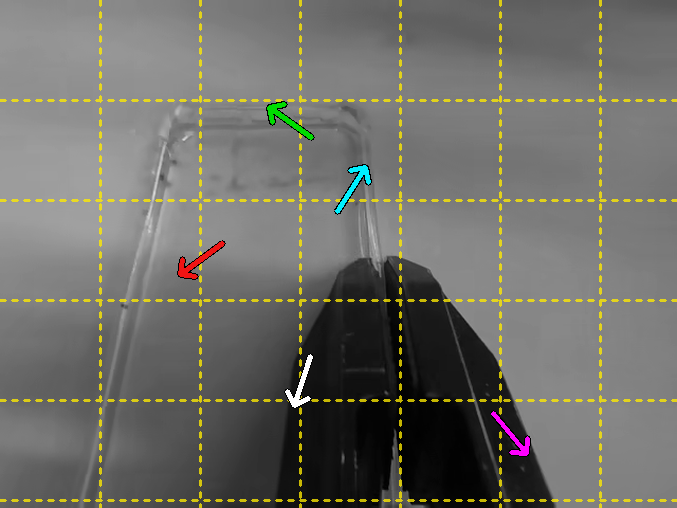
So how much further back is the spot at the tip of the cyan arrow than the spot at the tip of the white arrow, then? 2.3 in.
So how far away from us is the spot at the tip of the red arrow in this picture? 4.1 in.
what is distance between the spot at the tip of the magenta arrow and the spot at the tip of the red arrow 3.3 in.
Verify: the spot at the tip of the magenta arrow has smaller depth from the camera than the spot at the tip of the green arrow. Yep.
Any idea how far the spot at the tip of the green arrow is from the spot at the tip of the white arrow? 4.0 in.
